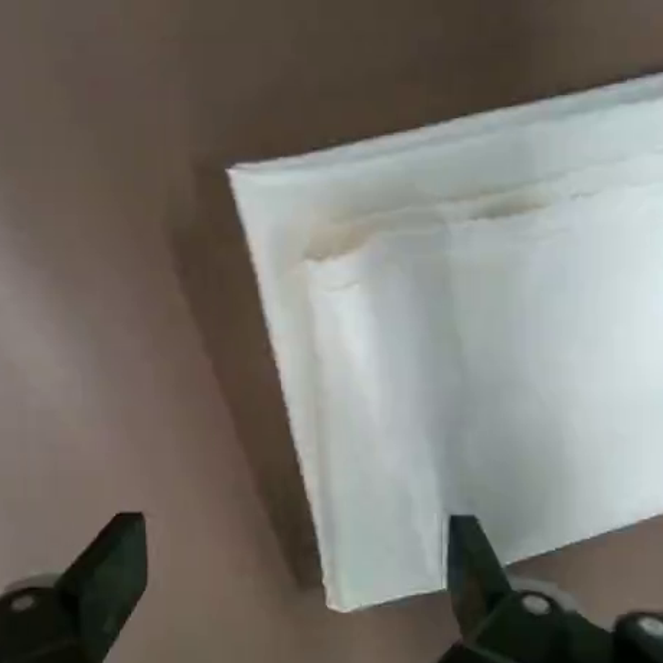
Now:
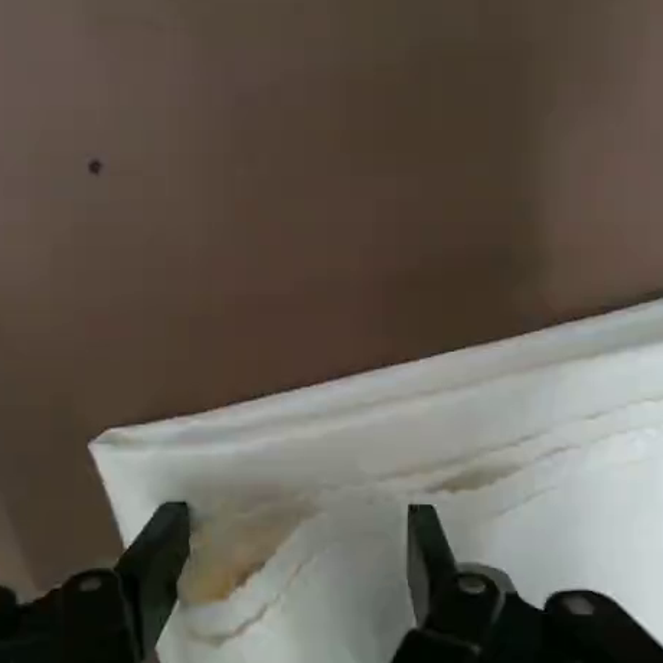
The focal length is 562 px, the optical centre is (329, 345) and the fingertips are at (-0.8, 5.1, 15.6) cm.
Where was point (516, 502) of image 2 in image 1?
[544, 234]
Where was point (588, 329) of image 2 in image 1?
[603, 93]
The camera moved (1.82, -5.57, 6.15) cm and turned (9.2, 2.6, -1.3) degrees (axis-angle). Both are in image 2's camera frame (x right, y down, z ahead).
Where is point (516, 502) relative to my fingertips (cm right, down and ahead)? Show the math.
In image 1: (544, 234)
Lens distortion: small
Corrected for the turn = (544, 234) rotated by (-9.2, -2.6, 1.3) degrees = (513, 331)
Disparity in y = 331 - 502 = -171 px
Pixels from centre = 331 - 345 = -14 px
Depth = (focal length × move down - pixels from centre × move ahead) / disparity = (562 × (-5.57) - (-14) × 6.15) / (-171) = (-3130.34 - (-86.1)) / (-171) = -3044.24 / (-171) = 17.8 cm
Right of the camera = (x - centre x) × depth / focal length = (516 - 329) × 17.8 / 562 = 5.9 cm
Down from the camera = (y - centre y) × depth / focal length = (502 - 345) × 17.8 / 562 = 5.0 cm
Offset = (right, down, depth) - fingertips = (5.9, 5.0, 17.8) - (-0.8, 5.1, 15.6) = (6.7, -0.1, 2.2) cm
If I closed now, would that point be between the fingertips? no
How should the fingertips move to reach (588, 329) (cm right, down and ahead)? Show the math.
In image 1: (603, 93)
Lens distortion: small
Corrected for the turn = (603, 93) rotated by (-9.2, -2.6, 1.3) degrees = (563, 204)
Disparity in y = 204 - 329 = -125 px
Pixels from centre = 204 - 345 = -141 px
Depth = (focal length × move down - pixels from centre × move ahead) / disparity = (562 × (-5.57) - (-141) × 6.15) / (-125) = (-3130.34 - (-867.15)) / (-125) = -2263.19 / (-125) = 18.1 cm
Right of the camera = (x - centre x) × depth / focal length = (588 - 329) × 18.1 / 562 = 8.3 cm
Down from the camera = (y - centre y) × depth / focal length = (329 - 345) × 18.1 / 562 = -0.5 cm
Offset = (right, down, depth) - fingertips = (8.3, -0.5, 18.1) - (-0.8, 5.1, 15.6) = (9.1, -5.6, 2.5) cm
If I closed now, would that point be between the fingertips? no
